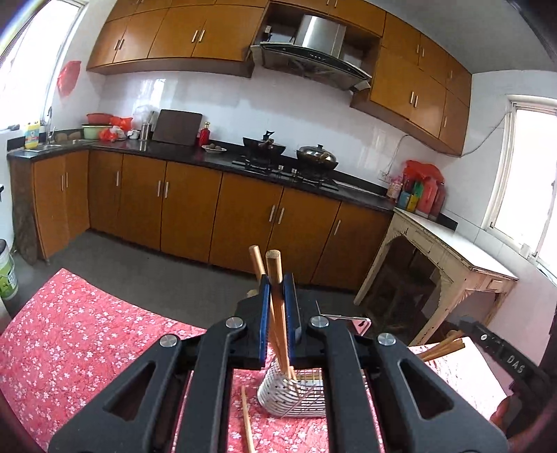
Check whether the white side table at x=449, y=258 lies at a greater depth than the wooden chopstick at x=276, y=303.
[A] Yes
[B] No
A
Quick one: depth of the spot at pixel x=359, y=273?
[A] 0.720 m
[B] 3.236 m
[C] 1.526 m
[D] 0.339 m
C
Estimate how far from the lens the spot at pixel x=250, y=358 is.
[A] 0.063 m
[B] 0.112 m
A
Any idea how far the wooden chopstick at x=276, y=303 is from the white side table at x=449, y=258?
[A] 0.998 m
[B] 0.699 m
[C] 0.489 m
A
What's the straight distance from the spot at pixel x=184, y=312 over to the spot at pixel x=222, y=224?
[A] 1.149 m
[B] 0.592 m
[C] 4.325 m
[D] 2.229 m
B
